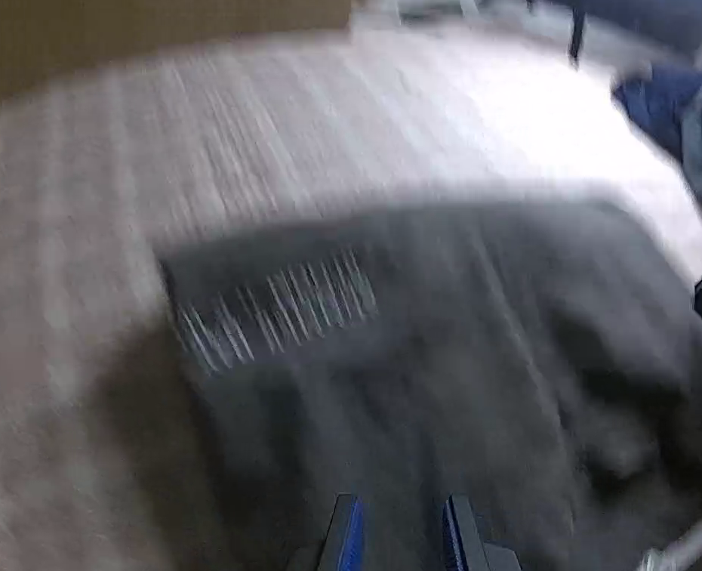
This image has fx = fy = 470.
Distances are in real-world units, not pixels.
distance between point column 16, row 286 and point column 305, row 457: 6.6 in
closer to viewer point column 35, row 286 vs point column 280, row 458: Point column 280, row 458
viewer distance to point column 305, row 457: 6.4 in
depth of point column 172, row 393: 6.8 in
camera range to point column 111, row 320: 7.4 in
